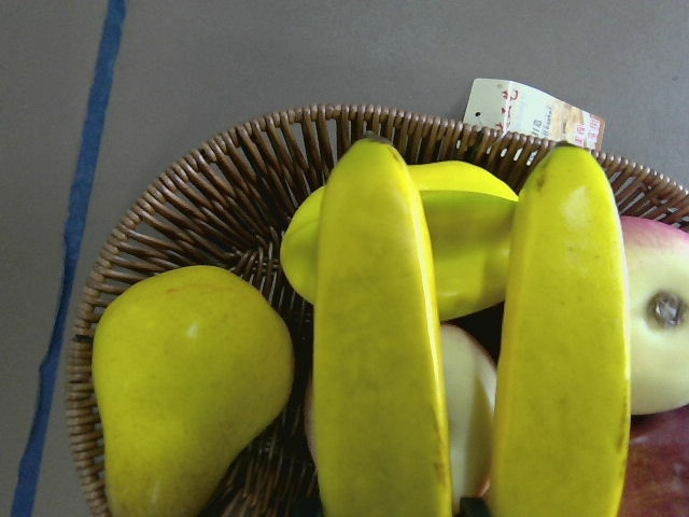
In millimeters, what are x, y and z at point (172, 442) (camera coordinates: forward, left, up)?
(164, 57, -61)

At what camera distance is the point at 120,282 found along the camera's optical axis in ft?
0.69

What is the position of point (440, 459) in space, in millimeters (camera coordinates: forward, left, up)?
(116, -22, -47)

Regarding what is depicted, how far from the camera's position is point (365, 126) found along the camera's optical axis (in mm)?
213

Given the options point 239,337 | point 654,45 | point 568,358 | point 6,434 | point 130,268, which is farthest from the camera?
point 654,45

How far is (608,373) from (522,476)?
38 millimetres

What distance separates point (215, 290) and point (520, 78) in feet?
0.63

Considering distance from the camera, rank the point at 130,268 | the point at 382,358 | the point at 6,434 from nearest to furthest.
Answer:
the point at 382,358, the point at 130,268, the point at 6,434

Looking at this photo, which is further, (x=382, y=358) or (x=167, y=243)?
(x=167, y=243)

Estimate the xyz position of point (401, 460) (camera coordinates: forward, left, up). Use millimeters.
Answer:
(115, -13, -47)

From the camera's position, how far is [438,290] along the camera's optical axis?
18.7 cm

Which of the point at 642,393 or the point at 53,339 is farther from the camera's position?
the point at 53,339

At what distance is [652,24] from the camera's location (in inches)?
10.40

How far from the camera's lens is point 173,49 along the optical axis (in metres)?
0.25

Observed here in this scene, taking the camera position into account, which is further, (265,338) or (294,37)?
(294,37)

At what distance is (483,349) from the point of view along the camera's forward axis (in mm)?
191

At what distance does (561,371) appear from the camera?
14.1 cm

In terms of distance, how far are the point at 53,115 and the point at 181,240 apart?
0.10 meters

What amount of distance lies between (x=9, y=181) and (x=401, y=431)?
234mm

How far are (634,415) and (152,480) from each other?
0.19 metres

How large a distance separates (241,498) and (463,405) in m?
0.12

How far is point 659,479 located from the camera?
0.626ft

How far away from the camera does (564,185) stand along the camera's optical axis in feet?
0.51
